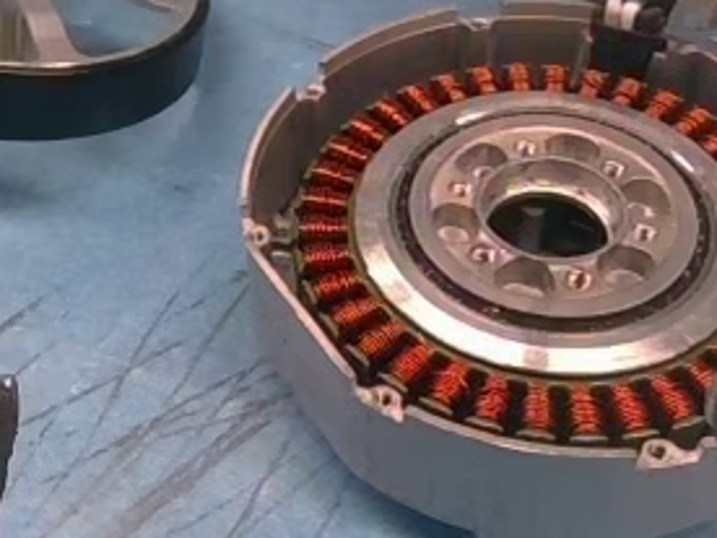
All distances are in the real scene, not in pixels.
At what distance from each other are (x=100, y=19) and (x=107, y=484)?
0.128m

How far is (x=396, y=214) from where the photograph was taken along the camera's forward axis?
0.544 ft

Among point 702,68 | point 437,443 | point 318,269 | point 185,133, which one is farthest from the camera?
point 185,133

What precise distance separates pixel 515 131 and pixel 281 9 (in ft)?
0.298

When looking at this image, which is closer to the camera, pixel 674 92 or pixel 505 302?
pixel 505 302

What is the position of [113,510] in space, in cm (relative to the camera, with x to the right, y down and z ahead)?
(-4.0, 3.9, 16.2)

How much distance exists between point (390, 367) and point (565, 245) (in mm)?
45

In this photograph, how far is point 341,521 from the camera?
0.162m

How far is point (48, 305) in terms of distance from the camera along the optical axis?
0.188m

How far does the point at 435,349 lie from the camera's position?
151 millimetres

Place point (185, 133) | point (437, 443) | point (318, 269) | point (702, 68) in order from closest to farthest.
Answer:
point (437, 443), point (318, 269), point (702, 68), point (185, 133)

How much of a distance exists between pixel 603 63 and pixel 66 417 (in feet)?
0.381

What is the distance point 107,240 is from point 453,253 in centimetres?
7.4

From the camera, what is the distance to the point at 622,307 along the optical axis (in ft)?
0.508

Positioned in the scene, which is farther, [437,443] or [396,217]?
[396,217]

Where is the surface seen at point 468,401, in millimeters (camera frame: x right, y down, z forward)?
(15, 19, 147)

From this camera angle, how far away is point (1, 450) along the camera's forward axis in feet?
0.303

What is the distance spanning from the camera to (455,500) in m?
0.147

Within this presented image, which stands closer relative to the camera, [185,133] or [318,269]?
[318,269]

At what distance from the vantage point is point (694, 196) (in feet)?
0.565

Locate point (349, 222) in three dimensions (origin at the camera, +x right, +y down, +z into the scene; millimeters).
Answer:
(-2, -7, 168)

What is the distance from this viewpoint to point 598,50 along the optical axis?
0.195 m
